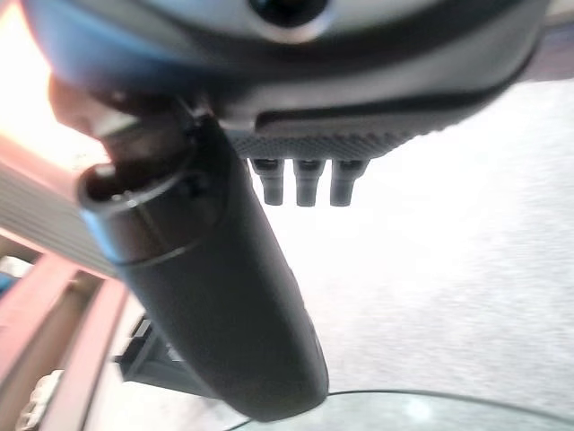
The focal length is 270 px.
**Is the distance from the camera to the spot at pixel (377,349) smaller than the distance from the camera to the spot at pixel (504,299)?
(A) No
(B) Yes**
A

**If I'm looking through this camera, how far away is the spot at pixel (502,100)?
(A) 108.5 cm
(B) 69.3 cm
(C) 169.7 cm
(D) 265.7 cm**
B

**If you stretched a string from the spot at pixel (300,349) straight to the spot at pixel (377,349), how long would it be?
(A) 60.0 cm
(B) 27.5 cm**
A

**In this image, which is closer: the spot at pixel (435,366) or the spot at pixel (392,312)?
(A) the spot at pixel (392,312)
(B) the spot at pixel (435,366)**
B

